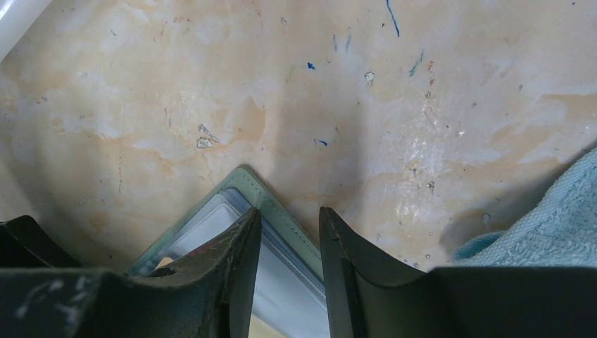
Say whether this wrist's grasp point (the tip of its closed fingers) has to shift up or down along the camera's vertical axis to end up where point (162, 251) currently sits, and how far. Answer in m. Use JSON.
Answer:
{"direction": "down", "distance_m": 0.025}

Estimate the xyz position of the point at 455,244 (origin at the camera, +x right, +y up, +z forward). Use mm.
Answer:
(75, -36, 146)

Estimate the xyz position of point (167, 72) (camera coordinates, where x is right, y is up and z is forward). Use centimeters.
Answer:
(-6.2, 4.7, 14.4)

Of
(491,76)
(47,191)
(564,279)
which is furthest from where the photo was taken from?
(47,191)

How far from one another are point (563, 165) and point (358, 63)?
9.8 centimetres

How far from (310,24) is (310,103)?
0.108 ft

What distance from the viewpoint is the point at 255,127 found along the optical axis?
14.5 cm

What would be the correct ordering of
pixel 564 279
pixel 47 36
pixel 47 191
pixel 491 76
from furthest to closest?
pixel 47 191 → pixel 47 36 → pixel 491 76 → pixel 564 279

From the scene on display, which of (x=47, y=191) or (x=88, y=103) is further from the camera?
(x=47, y=191)

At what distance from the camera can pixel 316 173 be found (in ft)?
0.481

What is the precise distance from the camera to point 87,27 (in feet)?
0.471

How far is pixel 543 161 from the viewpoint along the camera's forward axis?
5.08 inches

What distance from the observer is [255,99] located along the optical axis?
14.1 cm

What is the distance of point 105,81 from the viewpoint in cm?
15.0

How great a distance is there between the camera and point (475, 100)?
12.6 centimetres

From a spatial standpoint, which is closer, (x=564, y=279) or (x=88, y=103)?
(x=564, y=279)

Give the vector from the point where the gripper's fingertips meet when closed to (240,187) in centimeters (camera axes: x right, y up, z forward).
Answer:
(-2.6, 1.2, 0.6)

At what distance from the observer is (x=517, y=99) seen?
0.124 metres

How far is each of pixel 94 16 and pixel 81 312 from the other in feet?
0.522

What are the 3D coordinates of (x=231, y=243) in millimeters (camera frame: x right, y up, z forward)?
(-21, -23, 96)

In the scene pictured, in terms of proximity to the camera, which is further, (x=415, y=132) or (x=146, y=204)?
(x=146, y=204)

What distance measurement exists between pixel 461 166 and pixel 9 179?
246 mm

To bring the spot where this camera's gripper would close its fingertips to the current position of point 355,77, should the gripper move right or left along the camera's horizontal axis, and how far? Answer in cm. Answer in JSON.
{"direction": "right", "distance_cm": 2.8}

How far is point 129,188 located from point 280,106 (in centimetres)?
9.7

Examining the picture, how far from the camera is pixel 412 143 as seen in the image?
0.135m

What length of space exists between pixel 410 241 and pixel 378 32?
0.097 meters

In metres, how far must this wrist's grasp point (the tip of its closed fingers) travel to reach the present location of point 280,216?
0.008
